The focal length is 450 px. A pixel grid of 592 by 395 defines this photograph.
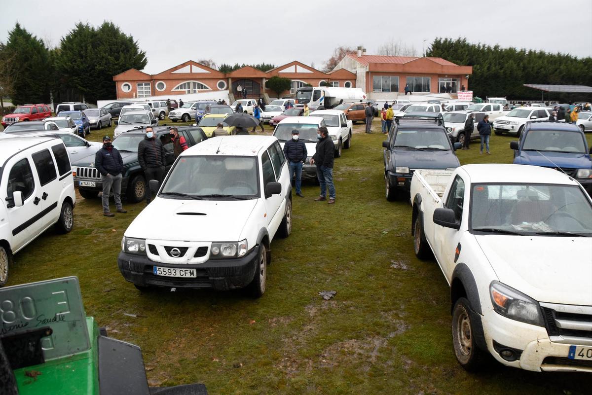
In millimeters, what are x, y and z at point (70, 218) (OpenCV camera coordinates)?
(-4640, 426, 9258)

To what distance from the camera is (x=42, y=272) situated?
23.3ft

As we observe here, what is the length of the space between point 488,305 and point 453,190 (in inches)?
84.6

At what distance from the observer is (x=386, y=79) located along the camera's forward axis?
5253cm

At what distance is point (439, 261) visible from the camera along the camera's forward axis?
5719mm

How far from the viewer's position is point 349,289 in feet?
20.5

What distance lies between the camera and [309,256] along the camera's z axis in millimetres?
7484

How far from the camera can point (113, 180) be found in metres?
10.1

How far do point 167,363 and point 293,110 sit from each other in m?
22.9

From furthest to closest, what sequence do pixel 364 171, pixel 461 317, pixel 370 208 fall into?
pixel 364 171
pixel 370 208
pixel 461 317

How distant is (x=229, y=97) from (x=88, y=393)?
171ft

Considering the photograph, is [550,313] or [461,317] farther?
[461,317]

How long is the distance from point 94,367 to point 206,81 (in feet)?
174

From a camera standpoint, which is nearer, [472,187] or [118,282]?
[472,187]

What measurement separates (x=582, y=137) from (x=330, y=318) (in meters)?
10.3

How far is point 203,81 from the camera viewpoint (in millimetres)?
52219

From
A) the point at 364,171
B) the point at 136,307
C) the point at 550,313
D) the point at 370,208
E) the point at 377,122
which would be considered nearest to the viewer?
the point at 550,313

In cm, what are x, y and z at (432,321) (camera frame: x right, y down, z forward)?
(162, 147, 535)

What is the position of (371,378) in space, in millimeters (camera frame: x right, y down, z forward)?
(721, 1735, 4316)

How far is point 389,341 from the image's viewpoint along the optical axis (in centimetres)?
496

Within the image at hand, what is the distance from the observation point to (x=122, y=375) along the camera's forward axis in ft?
8.22

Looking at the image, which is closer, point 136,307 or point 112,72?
point 136,307

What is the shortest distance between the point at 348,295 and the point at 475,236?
207 cm
